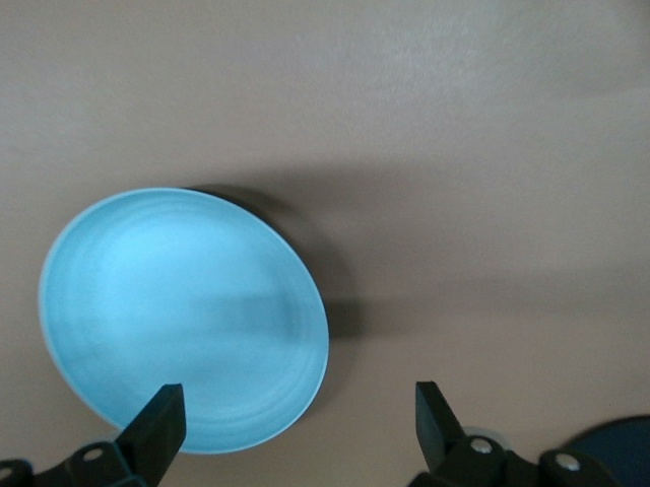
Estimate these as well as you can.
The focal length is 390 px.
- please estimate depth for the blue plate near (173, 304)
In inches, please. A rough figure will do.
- Its depth is about 12 in.
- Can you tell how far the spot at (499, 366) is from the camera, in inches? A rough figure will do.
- Depth: 11 in.
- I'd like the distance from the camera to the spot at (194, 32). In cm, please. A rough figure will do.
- It's roughly 24 cm from the lens.
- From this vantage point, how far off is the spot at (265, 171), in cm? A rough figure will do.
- About 26 cm from the camera.
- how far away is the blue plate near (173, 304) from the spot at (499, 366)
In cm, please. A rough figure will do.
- 24 cm
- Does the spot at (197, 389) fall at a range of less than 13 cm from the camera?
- No
